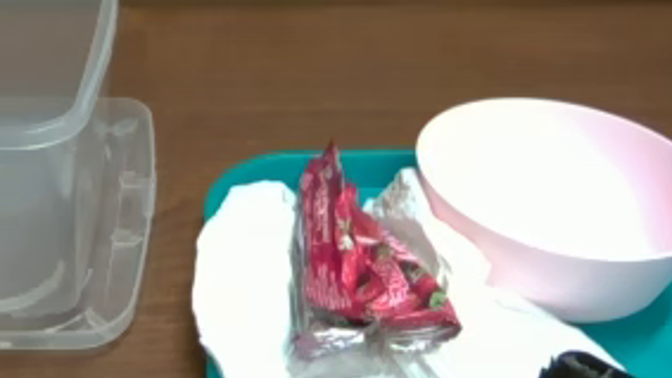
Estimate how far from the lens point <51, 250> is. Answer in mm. approximately 295 millimetres
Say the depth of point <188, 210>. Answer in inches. approximately 15.3 inches
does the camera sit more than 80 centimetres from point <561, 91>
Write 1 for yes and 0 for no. 0
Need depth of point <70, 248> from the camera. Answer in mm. approximately 299 millimetres
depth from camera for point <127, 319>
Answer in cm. approximately 32.1 centimetres
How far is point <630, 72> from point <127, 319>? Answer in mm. approximately 385 millimetres
